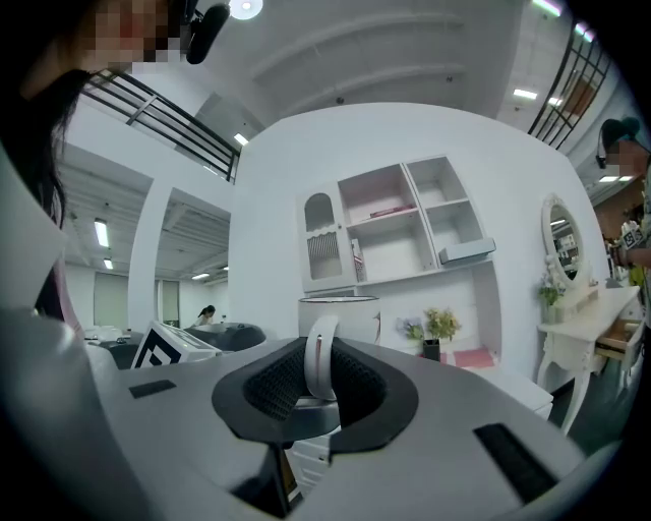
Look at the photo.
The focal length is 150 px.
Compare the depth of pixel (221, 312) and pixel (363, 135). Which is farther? pixel (221, 312)
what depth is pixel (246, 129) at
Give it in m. 2.328 meters
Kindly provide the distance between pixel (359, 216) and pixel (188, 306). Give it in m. 7.256 meters
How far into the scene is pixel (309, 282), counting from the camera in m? 0.851 meters
